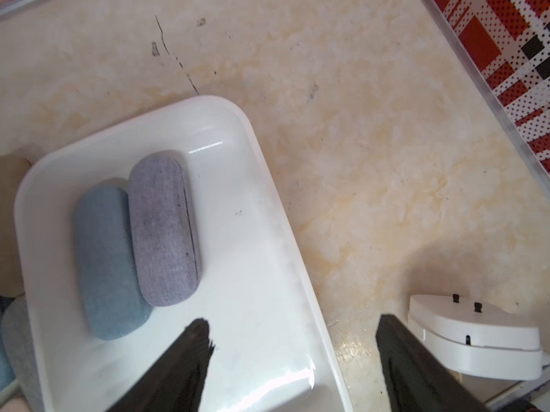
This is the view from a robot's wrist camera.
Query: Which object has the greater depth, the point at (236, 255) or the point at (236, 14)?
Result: point at (236, 14)
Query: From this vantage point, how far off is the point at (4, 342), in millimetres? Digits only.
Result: 289
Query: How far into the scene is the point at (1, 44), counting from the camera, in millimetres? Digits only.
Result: 401
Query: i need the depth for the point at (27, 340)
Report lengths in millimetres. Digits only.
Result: 283
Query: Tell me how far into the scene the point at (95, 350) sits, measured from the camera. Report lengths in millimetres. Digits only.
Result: 277
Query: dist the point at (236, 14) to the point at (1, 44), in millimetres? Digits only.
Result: 368
